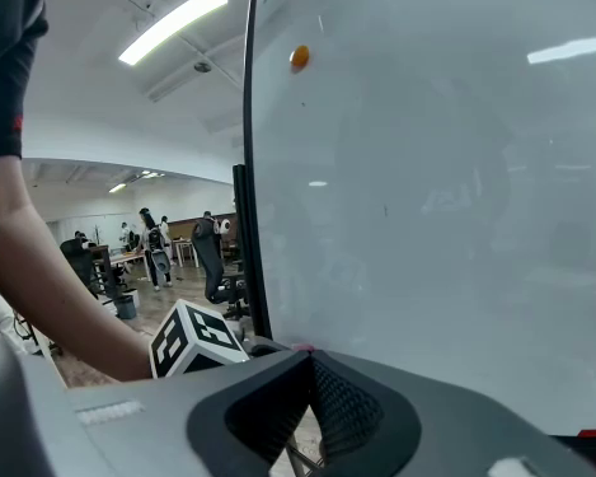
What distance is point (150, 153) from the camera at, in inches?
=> Approx. 105.8 inches.
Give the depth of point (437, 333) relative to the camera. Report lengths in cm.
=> Approx. 14.1 centimetres.
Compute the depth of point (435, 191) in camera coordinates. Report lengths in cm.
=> Approx. 13.6 centimetres.
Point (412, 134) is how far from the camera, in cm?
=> Approx. 14.2 centimetres.
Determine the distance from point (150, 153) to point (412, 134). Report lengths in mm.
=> Approx. 3838 millimetres.
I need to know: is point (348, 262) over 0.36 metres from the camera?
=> No.
